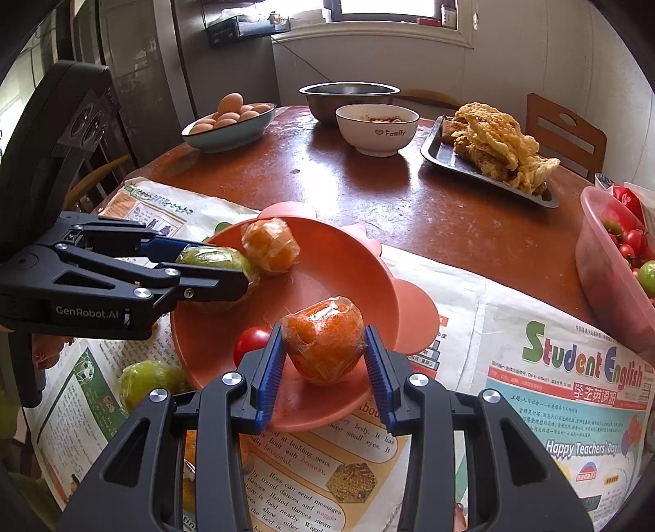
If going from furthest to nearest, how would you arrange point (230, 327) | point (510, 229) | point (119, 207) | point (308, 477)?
point (119, 207) → point (510, 229) → point (230, 327) → point (308, 477)

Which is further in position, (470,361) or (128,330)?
(470,361)

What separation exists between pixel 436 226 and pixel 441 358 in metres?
0.129

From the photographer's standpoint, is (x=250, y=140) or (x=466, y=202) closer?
(x=466, y=202)

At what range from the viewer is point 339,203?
24.4 centimetres

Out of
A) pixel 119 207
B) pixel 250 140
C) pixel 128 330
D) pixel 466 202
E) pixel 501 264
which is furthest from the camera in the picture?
pixel 250 140

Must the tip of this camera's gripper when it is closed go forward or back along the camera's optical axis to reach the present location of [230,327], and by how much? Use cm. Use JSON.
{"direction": "forward", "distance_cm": 2.7}

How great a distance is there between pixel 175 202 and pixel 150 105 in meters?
0.747

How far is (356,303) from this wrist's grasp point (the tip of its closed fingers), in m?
0.037

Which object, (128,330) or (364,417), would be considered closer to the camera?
(128,330)

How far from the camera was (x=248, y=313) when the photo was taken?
0.536 ft

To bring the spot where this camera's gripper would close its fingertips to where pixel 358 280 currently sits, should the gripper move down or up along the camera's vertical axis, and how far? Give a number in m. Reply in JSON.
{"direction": "up", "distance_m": 0.030}

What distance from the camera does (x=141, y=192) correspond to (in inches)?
12.10

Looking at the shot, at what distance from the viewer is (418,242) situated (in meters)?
0.202

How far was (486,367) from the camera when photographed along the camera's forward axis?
0.125 metres

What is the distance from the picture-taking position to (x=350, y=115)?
1.068 ft

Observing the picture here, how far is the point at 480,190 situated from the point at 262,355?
0.985 feet

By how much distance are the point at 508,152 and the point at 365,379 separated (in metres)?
0.307

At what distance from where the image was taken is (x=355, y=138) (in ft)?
0.958

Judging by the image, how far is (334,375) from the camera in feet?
0.351

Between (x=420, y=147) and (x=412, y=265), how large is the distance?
25.3 centimetres

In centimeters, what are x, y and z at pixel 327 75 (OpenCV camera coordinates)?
(1.3, -90.9, 91.5)

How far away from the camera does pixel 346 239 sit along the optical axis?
0.172 metres

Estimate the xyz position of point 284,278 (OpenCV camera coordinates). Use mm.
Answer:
(-29, 6, 180)

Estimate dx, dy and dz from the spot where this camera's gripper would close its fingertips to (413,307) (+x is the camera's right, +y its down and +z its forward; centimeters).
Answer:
(4.8, -1.6, 0.4)

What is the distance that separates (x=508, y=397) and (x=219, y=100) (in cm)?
108.2

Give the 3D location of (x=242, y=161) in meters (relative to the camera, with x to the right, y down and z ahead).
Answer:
(-0.123, -0.164, 0.339)
